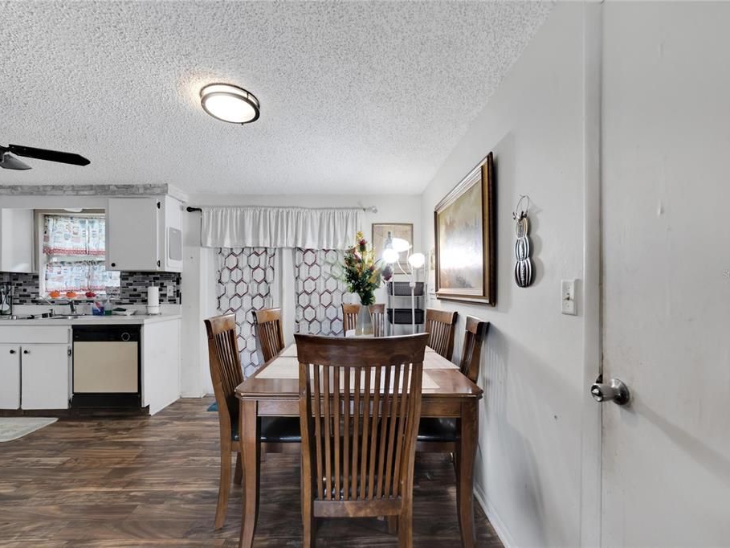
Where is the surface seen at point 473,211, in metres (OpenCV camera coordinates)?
(0.65, -0.38, 2.00)

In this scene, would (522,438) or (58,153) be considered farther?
(58,153)

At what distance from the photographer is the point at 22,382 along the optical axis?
302cm

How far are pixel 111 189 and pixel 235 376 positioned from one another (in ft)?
9.41

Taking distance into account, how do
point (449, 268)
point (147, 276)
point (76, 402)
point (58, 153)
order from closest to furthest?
point (58, 153), point (449, 268), point (76, 402), point (147, 276)

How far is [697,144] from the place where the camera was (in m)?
0.73

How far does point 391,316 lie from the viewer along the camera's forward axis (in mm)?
3629

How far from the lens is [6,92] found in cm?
172

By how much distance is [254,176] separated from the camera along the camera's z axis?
316 cm

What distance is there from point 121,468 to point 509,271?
2.78m

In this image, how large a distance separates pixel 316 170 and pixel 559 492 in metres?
2.76

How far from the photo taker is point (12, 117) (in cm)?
199

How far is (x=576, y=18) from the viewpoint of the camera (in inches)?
43.9

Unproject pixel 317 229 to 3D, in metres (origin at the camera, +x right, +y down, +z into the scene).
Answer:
(-0.55, -0.51, 3.75)

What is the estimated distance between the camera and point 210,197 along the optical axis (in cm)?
383

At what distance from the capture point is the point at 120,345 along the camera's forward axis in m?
3.05

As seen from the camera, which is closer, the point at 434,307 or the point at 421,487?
the point at 421,487

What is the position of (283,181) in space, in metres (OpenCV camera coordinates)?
(-0.85, -0.94, 3.34)

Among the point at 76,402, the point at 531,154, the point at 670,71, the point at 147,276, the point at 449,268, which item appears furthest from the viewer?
the point at 147,276

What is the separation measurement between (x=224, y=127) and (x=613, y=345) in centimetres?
236

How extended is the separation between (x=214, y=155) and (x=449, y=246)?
2031mm

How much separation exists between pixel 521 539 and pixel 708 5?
74.6 inches

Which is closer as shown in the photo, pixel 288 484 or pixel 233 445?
pixel 233 445
